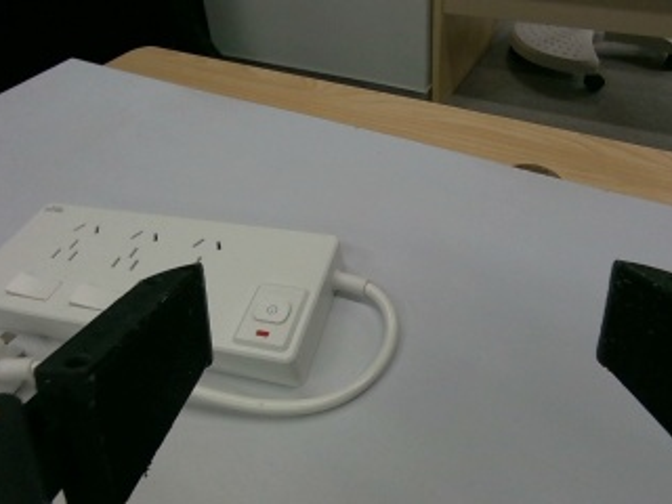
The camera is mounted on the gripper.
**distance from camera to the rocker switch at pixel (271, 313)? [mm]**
Maybe 232 mm.

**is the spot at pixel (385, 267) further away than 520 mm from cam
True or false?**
false

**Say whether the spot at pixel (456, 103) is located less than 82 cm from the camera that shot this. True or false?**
false

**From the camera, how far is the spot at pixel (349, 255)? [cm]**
Somewhere near 28.9 cm.

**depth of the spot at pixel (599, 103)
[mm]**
The camera is 1452 mm from the spot at pixel (599, 103).

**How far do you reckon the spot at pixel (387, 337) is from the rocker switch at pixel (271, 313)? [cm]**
My estimate is 6.1 cm.

